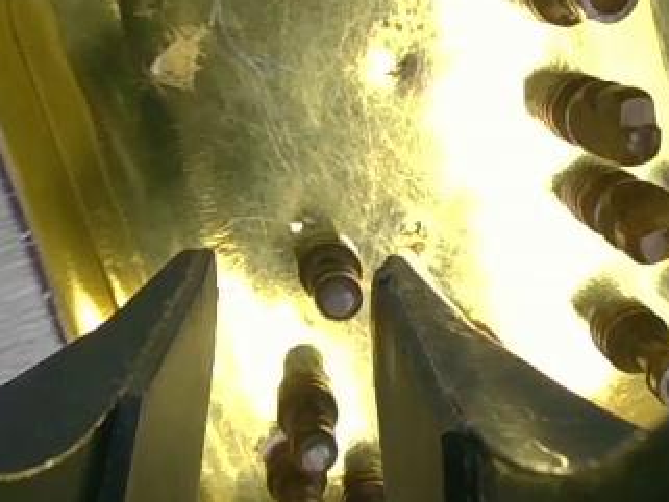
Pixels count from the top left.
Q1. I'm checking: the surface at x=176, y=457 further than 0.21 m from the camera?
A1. no

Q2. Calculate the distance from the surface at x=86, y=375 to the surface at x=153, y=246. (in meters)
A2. 0.13 m

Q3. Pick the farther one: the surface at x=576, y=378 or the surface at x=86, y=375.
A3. the surface at x=576, y=378

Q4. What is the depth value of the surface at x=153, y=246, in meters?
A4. 0.22 m

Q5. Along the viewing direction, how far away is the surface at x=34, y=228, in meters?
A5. 0.16 m

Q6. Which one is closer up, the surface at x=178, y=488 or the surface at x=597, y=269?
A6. the surface at x=178, y=488

